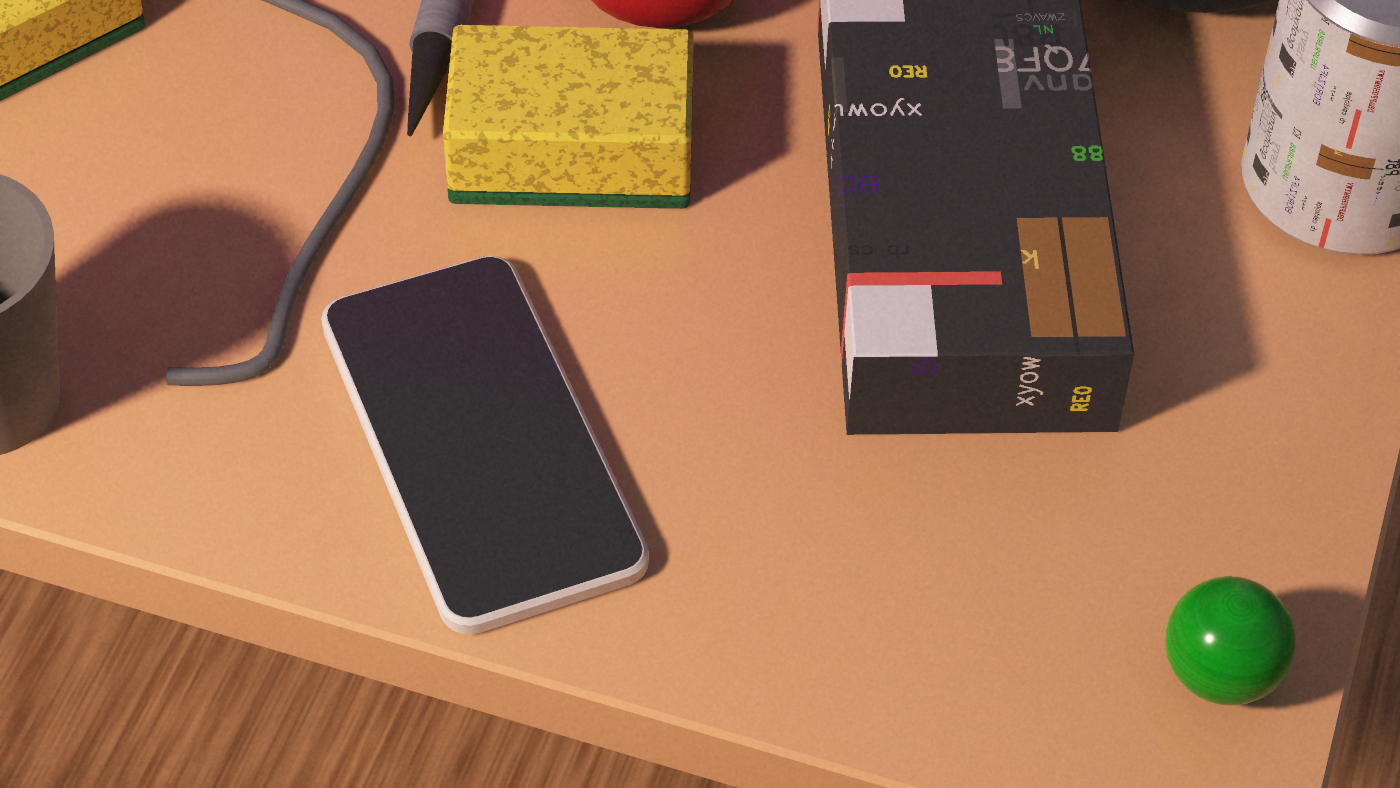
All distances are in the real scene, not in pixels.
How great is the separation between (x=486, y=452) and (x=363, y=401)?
47 mm

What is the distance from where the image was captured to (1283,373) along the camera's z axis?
0.988m

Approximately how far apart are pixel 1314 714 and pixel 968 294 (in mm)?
175

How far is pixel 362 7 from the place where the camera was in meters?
1.092

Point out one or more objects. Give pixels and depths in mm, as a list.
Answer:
- box (971, 219): 972 mm

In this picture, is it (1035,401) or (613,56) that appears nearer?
(1035,401)

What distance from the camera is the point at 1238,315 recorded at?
1.004 metres

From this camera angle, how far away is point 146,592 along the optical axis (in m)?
0.944

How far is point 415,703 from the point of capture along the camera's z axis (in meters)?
1.672

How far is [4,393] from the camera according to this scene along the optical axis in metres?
0.930

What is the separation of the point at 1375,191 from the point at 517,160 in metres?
0.295

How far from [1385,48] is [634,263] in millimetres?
265

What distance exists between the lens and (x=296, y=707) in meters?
1.670

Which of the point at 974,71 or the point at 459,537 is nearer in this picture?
the point at 459,537

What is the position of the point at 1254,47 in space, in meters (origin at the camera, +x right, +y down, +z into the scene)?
(0.208, -0.130, 1.086)

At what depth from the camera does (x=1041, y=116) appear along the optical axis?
100.3 centimetres

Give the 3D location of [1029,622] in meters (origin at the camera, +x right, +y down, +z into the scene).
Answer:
(0.105, 0.073, 0.923)

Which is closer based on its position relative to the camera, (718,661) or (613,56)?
(718,661)
